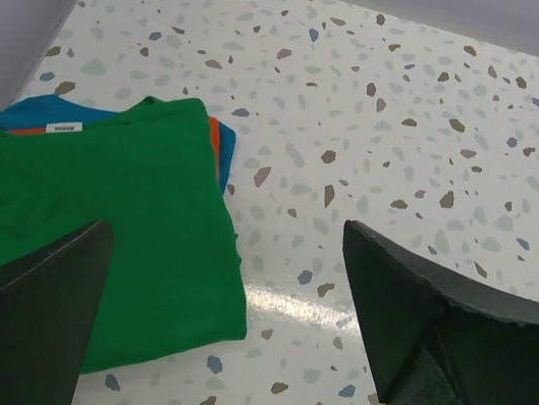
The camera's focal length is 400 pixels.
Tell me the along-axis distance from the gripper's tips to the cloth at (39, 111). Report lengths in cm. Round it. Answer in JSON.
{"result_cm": 23}
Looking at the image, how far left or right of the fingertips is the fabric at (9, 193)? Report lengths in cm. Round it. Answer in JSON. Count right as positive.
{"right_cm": -17}
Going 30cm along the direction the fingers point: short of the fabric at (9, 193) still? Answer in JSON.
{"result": false}
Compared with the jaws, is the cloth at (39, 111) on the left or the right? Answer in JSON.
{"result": "left"}
